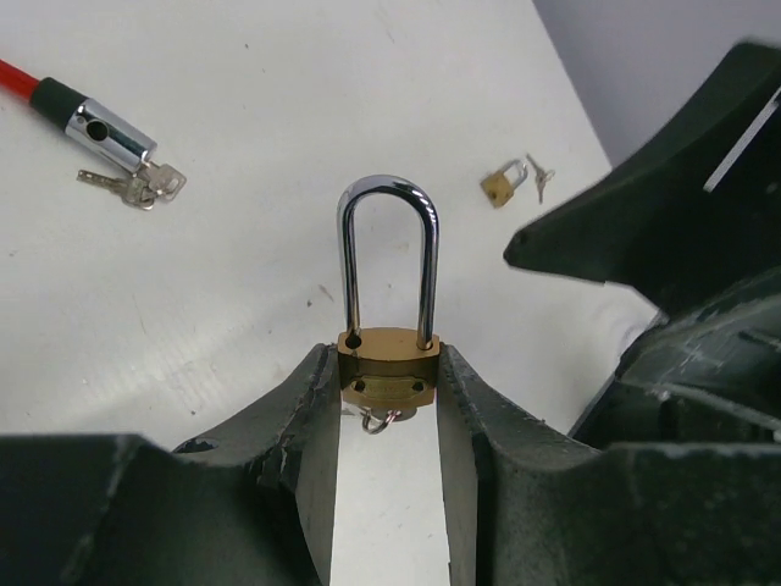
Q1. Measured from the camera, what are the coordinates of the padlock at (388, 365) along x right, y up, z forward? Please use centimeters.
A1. -0.1, -1.9, 13.6

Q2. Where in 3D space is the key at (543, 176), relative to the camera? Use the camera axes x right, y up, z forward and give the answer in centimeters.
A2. 17.2, 13.7, 53.9

